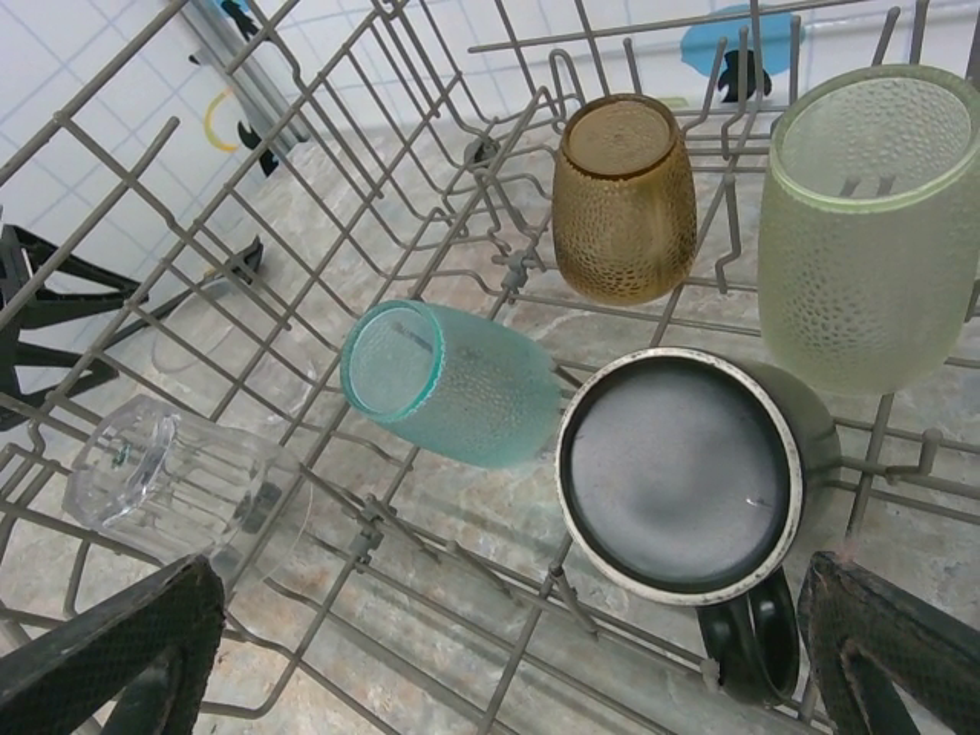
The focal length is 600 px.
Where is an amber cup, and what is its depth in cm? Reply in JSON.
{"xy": [620, 199], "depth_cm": 25.0}
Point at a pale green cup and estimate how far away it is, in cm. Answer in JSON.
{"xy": [873, 230], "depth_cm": 17.9}
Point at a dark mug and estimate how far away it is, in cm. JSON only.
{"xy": [682, 473], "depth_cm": 18.8}
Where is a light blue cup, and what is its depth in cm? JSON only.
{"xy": [450, 383], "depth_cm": 24.9}
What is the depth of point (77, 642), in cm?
6.6
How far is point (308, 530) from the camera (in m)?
0.39
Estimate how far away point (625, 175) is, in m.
0.24
